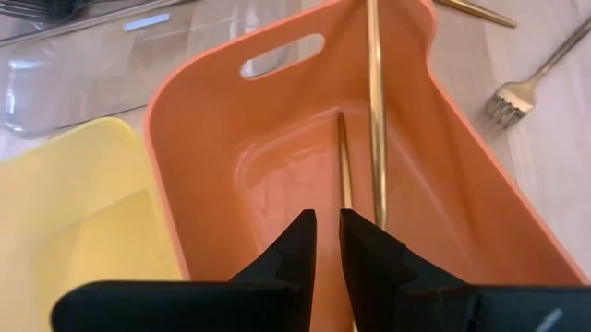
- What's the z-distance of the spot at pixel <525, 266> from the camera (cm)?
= 14.5
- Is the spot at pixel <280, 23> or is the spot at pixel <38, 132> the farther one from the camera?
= spot at pixel <38, 132>
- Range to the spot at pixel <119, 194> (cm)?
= 19.7
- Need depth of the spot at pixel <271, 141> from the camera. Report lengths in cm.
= 20.3
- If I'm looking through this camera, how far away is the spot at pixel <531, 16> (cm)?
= 22.2
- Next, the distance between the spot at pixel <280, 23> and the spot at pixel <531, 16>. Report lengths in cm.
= 20.5
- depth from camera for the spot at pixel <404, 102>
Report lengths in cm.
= 18.5
